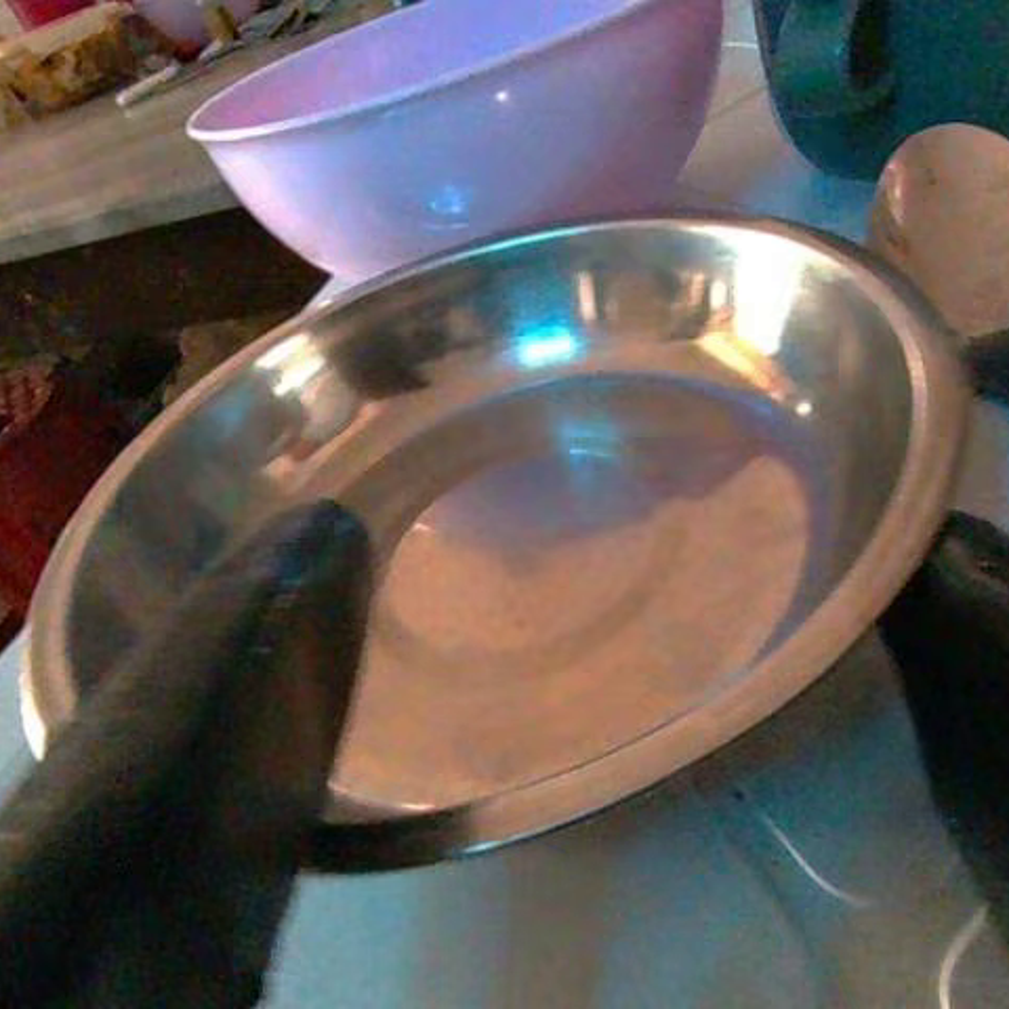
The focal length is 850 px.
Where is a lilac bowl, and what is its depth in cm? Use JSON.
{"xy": [446, 125], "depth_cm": 17.4}
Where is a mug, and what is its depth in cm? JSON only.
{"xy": [860, 72], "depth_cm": 18.2}
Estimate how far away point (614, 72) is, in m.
0.182
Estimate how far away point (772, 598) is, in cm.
12.3
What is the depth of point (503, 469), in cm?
17.5
